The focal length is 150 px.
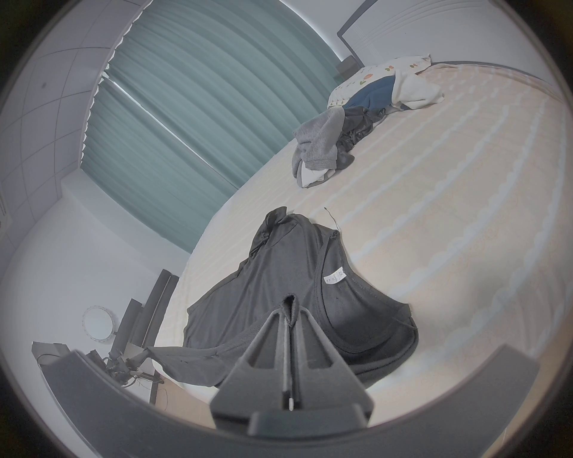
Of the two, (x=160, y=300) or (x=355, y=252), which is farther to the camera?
(x=160, y=300)

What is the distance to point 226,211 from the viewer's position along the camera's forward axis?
1.096m

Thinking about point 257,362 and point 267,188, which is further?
point 267,188

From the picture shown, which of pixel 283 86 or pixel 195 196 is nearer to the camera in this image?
pixel 283 86

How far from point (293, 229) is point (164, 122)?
1882 mm

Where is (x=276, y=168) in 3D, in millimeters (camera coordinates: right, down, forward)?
(-55, -348, 846)

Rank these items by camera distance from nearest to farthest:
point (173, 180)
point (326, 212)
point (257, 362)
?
point (257, 362), point (326, 212), point (173, 180)

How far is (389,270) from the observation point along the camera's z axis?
0.164m

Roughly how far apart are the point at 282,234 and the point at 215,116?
1551 millimetres

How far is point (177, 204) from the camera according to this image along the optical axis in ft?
5.911

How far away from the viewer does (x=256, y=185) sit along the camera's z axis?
3.002 feet

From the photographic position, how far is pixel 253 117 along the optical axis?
1.271 m

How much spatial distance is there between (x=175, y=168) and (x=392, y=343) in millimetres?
2132

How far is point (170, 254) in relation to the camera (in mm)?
2159

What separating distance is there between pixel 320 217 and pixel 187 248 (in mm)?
2703

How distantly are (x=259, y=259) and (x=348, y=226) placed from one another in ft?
0.714

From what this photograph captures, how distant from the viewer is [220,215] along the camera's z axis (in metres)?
1.232

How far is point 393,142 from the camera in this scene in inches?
11.19

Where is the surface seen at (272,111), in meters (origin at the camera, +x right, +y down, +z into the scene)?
(-0.134, -1.112, 1.251)

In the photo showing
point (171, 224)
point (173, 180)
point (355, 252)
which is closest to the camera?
point (355, 252)

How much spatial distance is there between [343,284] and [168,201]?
232.5 centimetres

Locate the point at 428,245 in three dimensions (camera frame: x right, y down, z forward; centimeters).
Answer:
(16.8, 1.9, 14.3)

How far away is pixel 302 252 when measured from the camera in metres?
0.285
